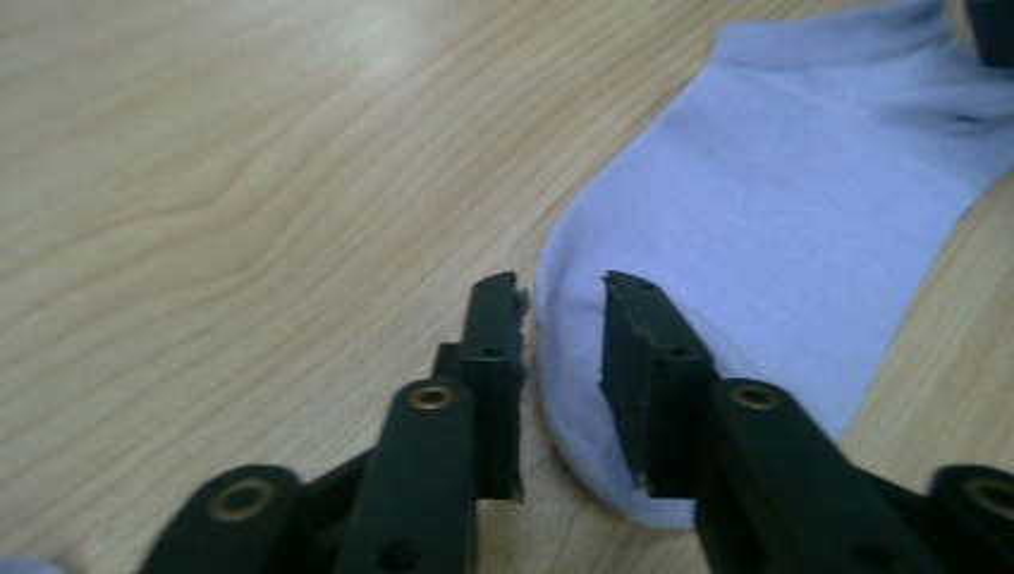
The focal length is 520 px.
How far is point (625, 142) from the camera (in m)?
0.156
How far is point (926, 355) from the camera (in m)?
0.125
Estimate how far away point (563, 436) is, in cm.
9.5
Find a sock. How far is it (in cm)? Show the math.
Location: (780, 204)
Edges: (640, 136), (884, 351)
Apparent span = √((884 - 640)² + (351 - 136)²) = 325 px
True span ≈ 8.4 cm
Depth = focal length · true span / apparent span = 520 · 8.4 / 325 = 13.4 cm
